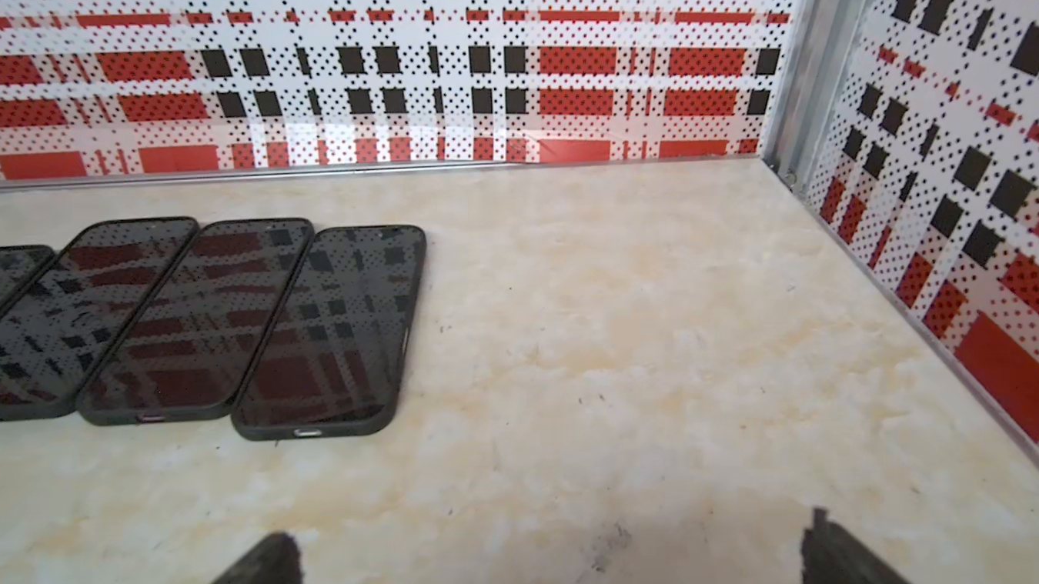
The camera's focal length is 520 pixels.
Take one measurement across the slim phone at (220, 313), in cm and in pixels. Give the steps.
Physical size: about 14.8 cm
Edge pixels: (139, 422), (292, 218)
Size in the image = sqrt((292 - 139)^2 + (422 - 218)^2) = 255 px
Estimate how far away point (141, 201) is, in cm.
39.1
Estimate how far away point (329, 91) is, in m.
0.457
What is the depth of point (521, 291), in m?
0.321
